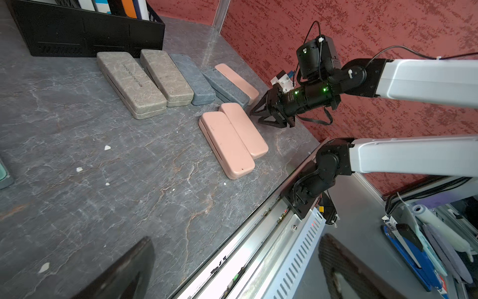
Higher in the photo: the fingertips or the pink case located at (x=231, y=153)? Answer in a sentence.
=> The pink case located at (x=231, y=153) is higher in the photo.
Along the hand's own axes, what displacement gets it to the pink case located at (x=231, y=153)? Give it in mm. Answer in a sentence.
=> In the gripper frame, the offset from the fingertips to the pink case located at (x=231, y=153) is 11 mm left, 84 mm down and 257 mm forward.
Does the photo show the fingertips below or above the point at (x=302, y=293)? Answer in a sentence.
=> The fingertips appear above the point at (x=302, y=293) in the photo.
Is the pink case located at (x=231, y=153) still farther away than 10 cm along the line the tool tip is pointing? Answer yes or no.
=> yes
